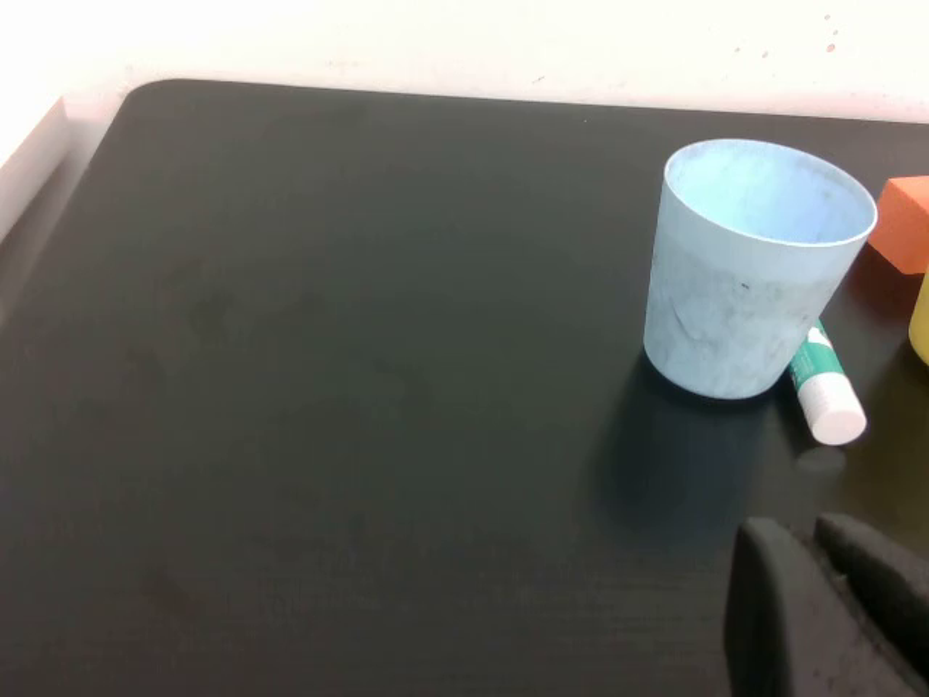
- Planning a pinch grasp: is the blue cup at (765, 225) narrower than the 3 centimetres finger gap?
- no
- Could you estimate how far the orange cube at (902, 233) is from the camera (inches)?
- It's about 18.8 inches away.
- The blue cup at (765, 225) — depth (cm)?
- 38.1 centimetres or so.
